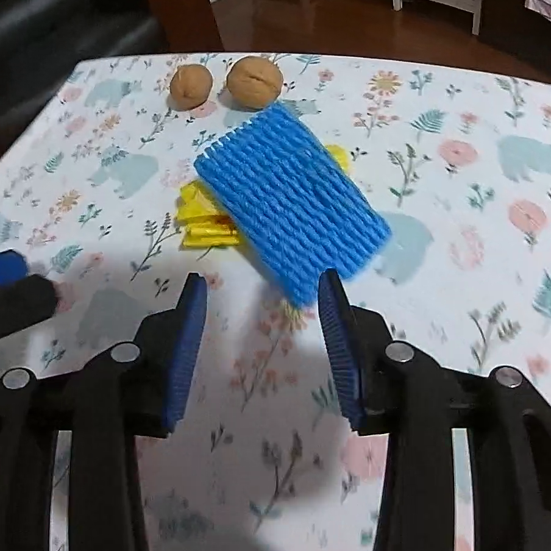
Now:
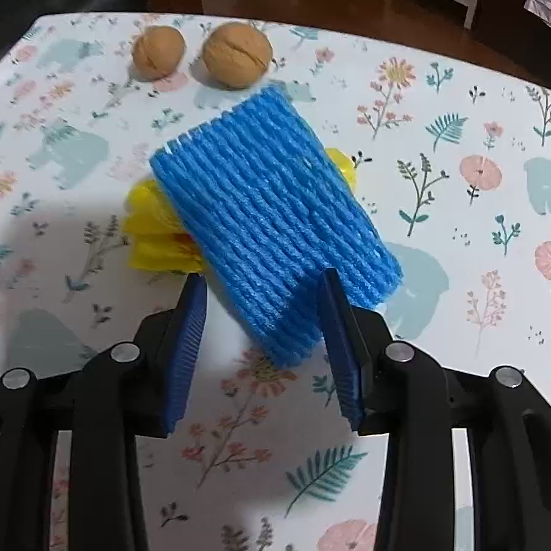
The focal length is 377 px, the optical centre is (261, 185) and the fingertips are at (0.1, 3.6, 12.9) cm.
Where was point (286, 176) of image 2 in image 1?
[293, 162]
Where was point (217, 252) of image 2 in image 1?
[246, 223]
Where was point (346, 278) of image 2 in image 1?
[346, 237]
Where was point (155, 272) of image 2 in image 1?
[203, 249]
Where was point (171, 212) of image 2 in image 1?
[213, 200]
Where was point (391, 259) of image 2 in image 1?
[381, 221]
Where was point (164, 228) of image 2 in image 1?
[209, 212]
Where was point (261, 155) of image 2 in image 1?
[272, 148]
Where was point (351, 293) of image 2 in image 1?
[350, 246]
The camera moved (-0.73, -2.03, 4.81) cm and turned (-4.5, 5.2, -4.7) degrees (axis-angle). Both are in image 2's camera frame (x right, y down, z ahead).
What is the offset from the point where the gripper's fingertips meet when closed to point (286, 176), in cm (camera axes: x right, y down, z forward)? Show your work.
In image 1: (293, 162)
Lens distortion: small
Without the rotation = (293, 162) rotated by (4.5, -5.2, 4.7) degrees = (262, 134)
Disparity in y = 134 - 176 = -42 px
Pixels from centre = 134 - 185 = -51 px
Depth = (focal length * move down - pixels from centre * move ahead) / disparity = (377 * (-2.03) - (-51) * 4.81) / (-42) = (-765.31 - (-245.31)) / (-42) = -520 / (-42) = 12.4 cm
Right of the camera = (x - centre x) * depth / focal length = (286 - 261) * 12.4 / 377 = 0.8 cm
Down from the camera = (y - centre y) * depth / focal length = (176 - 185) * 12.4 / 377 = -0.3 cm
From the fingertips = (right, down, depth) - fingertips = (0.8, -0.3, 12.4) - (0.1, 3.6, 12.9) = (0.7, -3.9, -0.5) cm
Between the fingers? no
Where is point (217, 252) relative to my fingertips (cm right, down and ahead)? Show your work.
In image 1: (246, 223)
Lens distortion: small
Without the rotation = (246, 223) rotated by (4.5, -5.2, 4.7) degrees = (210, 191)
Disparity in y = 191 - 252 = -61 px
Pixels from centre = 191 - 185 = 6 px
Depth = (focal length * move down - pixels from centre * move ahead) / disparity = (377 * (-2.03) - 6 * 4.81) / (-61) = (-765.31 - 28.86) / (-61) = -794.17 / (-61) = 13.0 cm
Right of the camera = (x - centre x) * depth / focal length = (217 - 261) * 13.0 / 377 = -1.5 cm
Down from the camera = (y - centre y) * depth / focal length = (252 - 185) * 13.0 / 377 = 2.3 cm
From the fingertips = (right, down, depth) - fingertips = (-1.5, 2.3, 13.0) - (0.1, 3.6, 12.9) = (-1.6, -1.3, 0.1) cm
Between the fingers? maybe
